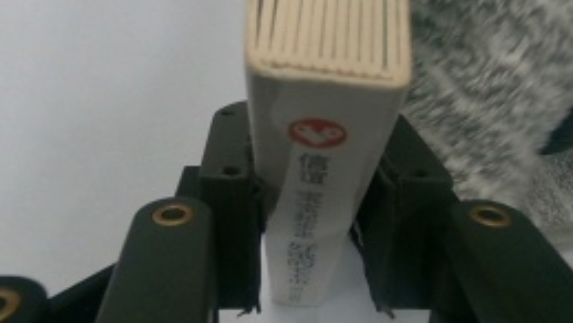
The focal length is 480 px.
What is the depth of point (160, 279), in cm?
6.4
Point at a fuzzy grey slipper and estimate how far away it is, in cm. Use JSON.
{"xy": [558, 60], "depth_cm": 10.4}
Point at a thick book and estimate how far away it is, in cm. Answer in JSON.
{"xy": [326, 82], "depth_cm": 5.8}
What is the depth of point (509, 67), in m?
0.102
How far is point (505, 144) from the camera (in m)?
0.109
